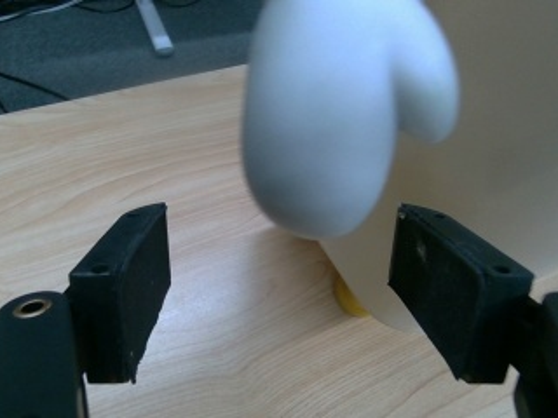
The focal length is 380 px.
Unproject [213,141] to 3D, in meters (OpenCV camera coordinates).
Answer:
(-0.059, -0.060, 0.333)

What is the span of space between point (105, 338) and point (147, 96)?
1.083 ft

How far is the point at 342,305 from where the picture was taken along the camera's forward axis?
0.854 feet

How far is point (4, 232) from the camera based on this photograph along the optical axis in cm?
25.5

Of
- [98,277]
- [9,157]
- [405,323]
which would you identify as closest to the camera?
[98,277]

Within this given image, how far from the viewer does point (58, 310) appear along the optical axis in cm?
6.2

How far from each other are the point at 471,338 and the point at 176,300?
0.677 feet

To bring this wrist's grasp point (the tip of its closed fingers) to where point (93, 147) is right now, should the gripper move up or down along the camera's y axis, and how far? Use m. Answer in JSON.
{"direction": "up", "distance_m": 0.061}

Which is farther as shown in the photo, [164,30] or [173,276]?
[164,30]

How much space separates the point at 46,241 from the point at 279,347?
0.591ft

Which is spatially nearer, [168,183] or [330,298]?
[330,298]

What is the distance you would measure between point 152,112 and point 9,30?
1.504 meters

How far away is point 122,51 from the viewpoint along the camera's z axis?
54.38 inches

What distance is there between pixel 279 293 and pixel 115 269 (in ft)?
0.667

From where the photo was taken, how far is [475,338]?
0.242 feet

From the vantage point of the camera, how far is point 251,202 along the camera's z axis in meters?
0.302

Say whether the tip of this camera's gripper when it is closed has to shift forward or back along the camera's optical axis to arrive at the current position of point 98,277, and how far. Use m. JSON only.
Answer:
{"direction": "back", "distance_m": 0.049}

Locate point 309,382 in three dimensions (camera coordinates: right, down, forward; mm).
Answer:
(18, 106, 232)

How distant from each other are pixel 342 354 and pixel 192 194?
0.526 feet

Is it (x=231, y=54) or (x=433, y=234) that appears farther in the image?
(x=231, y=54)

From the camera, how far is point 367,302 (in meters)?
0.184

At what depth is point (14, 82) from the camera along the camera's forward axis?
1.208 metres

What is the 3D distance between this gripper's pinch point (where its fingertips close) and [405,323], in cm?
9.7

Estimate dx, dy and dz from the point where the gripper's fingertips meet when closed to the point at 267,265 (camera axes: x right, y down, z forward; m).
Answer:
(-0.008, 0.033, 0.160)

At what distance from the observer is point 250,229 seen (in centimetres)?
28.8

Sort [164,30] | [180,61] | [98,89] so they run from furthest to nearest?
[164,30] → [180,61] → [98,89]

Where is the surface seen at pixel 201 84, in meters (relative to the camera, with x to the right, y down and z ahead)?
(-0.078, -0.125, 0.374)
